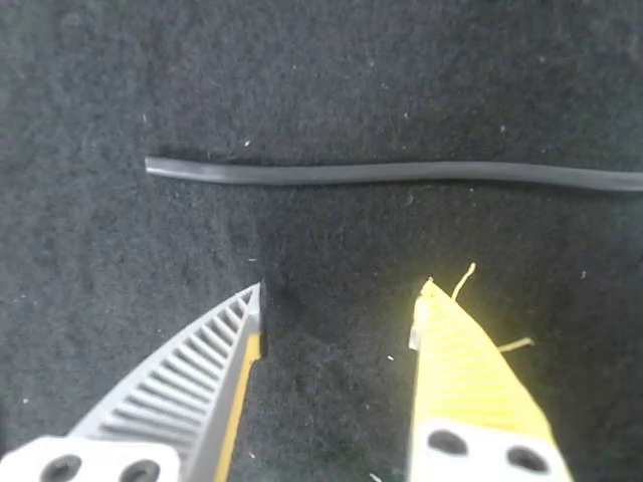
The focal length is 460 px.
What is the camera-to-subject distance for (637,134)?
12.2 cm

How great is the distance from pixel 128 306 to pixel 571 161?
0.127m

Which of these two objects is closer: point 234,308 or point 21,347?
point 234,308

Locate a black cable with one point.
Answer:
[402,174]

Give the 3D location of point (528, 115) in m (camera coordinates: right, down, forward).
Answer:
(0.058, -0.031, 0.121)

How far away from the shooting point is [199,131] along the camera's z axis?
0.120 meters

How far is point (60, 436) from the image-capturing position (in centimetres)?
13.4

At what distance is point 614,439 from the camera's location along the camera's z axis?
0.139 meters

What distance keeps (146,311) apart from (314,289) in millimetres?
48

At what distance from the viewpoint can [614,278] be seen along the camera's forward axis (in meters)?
0.130

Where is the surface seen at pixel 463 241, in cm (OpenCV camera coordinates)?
(4.3, 0.2, 12.7)

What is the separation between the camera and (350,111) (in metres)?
0.120

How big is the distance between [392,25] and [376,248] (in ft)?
0.190

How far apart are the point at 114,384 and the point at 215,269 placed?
1.79 inches

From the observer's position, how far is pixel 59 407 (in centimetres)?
13.4

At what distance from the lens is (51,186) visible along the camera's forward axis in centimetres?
12.2
